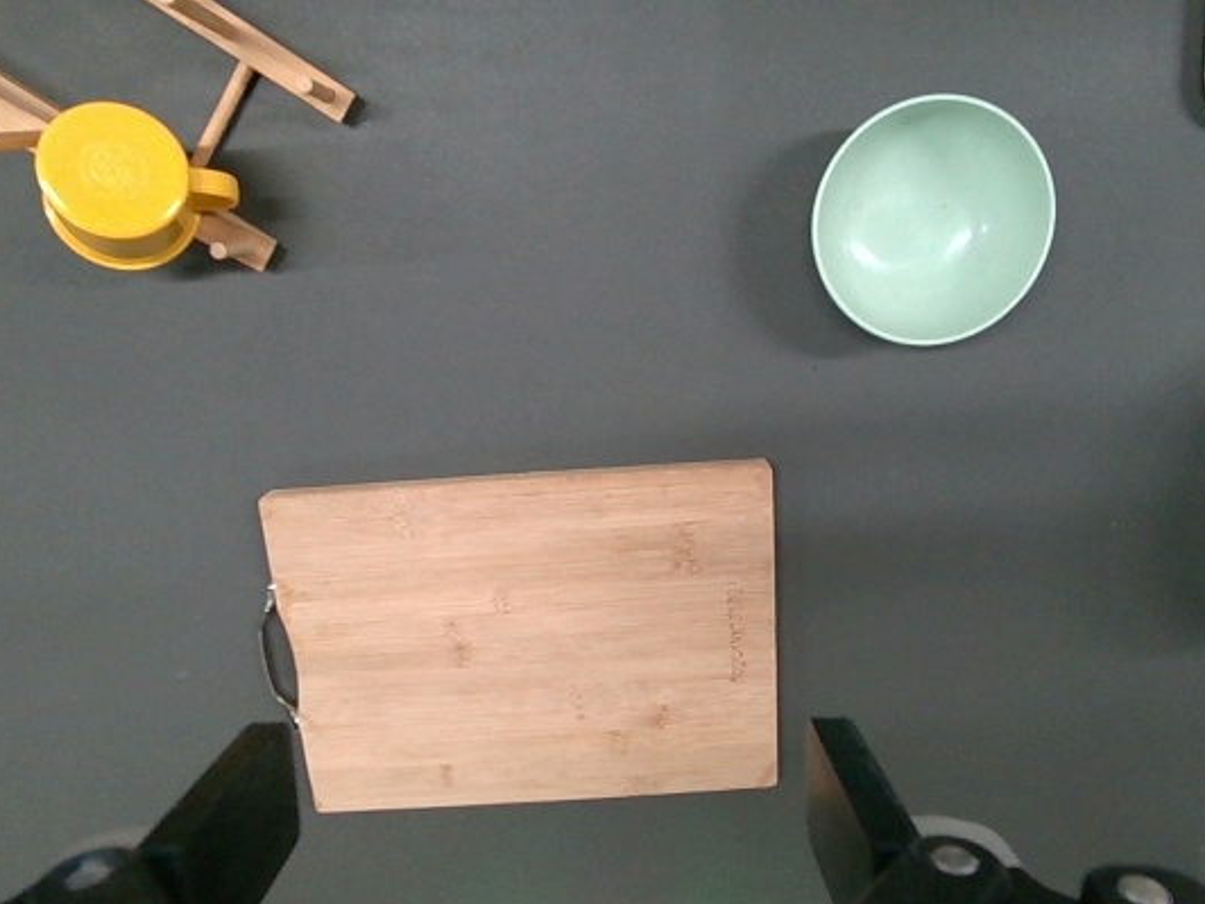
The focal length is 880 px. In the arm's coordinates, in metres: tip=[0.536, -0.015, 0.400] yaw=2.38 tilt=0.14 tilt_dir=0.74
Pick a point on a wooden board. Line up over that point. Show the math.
Wooden board: at (524, 633)
Spot straight below the gripper: (598, 396)
Gap right in the picture ≈ -0.053 m
Gap up in the picture ≈ -0.157 m
Picture right, in the arm's axes = (cos(yaw), sin(yaw)) = (cos(2.38), sin(2.38)) = (-0.724, 0.690)
Picture up, in the arm's axes = (-sin(yaw), cos(yaw)) = (-0.690, -0.724)
Move = gap right × picture right + gap up × picture up = -0.053 × (-0.724, 0.690) + (-0.157) × (-0.690, -0.724) = (0.147, 0.077) m
Goal = tip + move = (0.536, -0.015) + (0.147, 0.077) = (0.683, 0.062) m
Length of the move = √(0.147² + 0.077²) = 0.166 m
Already lined up (within 0.02 m)? 0.166 ≥ 0.02, so no
